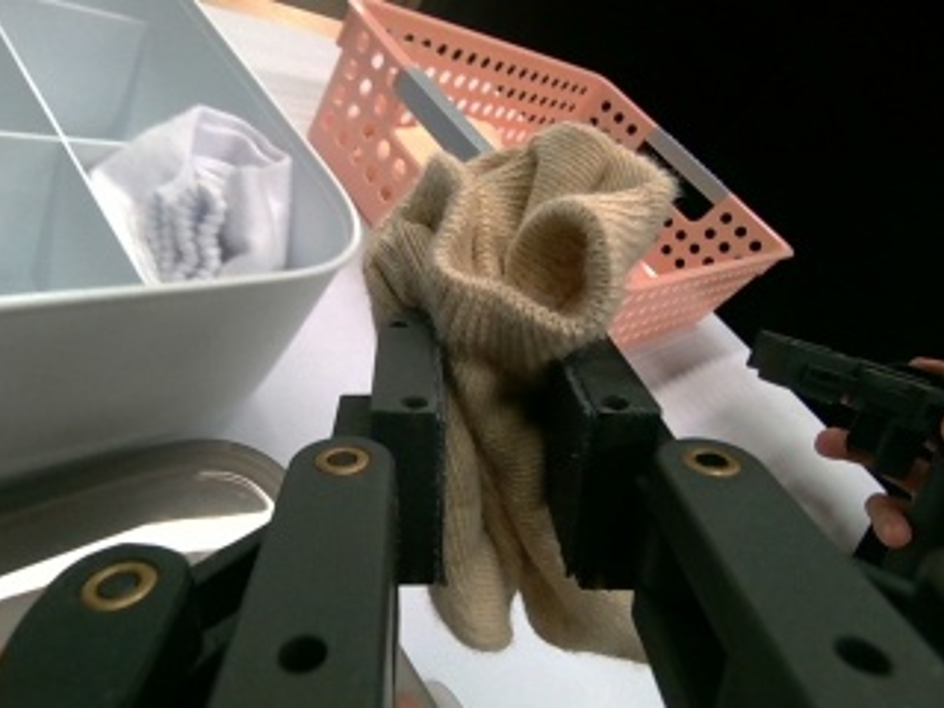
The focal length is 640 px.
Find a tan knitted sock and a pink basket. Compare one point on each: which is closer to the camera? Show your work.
Tan knitted sock: pixel (511, 243), depth ≈ 9.9 cm
Pink basket: pixel (514, 89), depth ≈ 45.6 cm
Compare the depths: 9.9 < 45.6
Answer: tan knitted sock
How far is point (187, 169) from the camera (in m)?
0.191
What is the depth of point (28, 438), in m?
0.151
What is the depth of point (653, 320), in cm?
36.6
